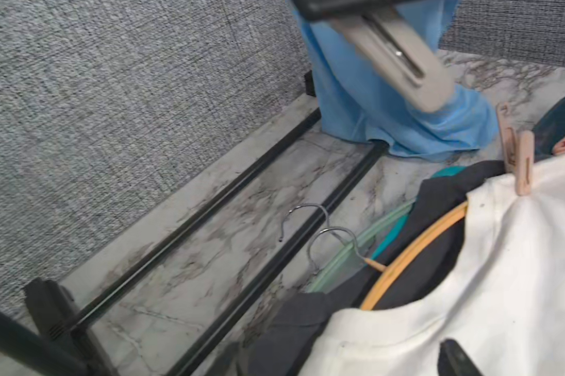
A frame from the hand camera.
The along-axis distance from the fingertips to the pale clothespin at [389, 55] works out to 3.3 centimetres.
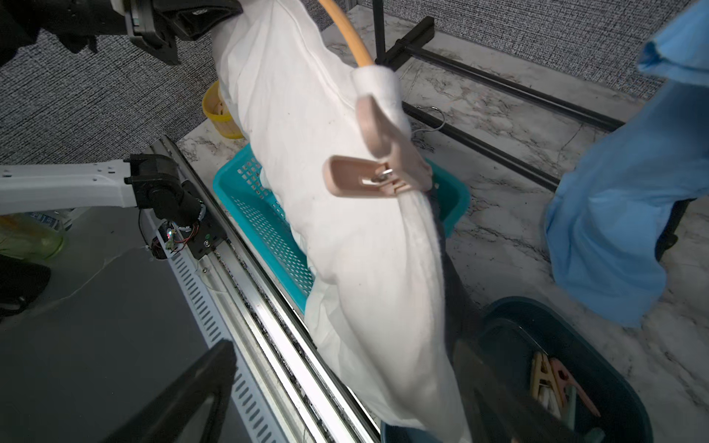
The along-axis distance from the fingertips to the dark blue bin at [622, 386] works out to 9.1 centimetres.
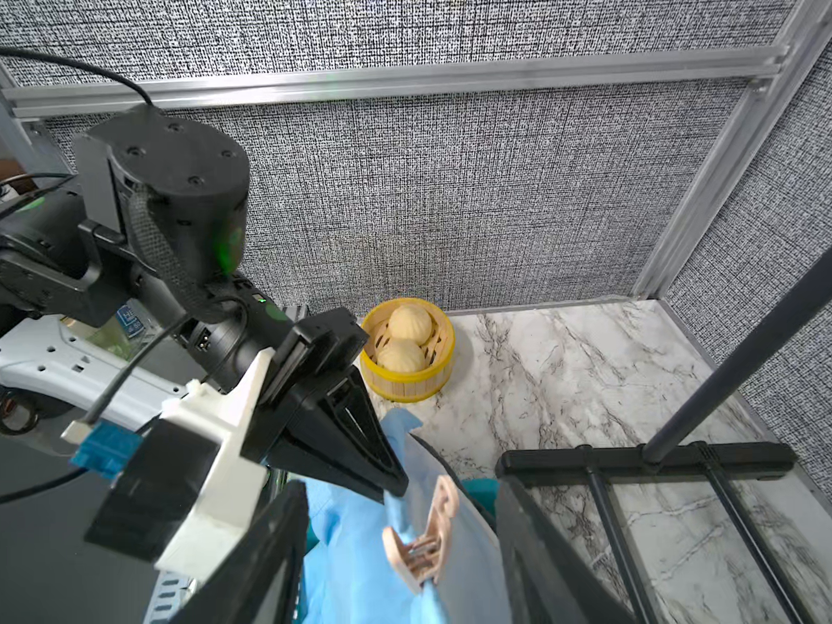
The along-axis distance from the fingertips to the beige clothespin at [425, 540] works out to 3.6 centimetres.
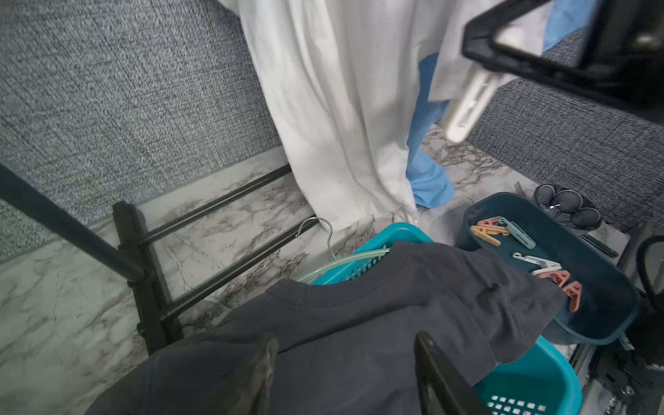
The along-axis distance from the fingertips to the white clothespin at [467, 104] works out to 8.6 centimetres.
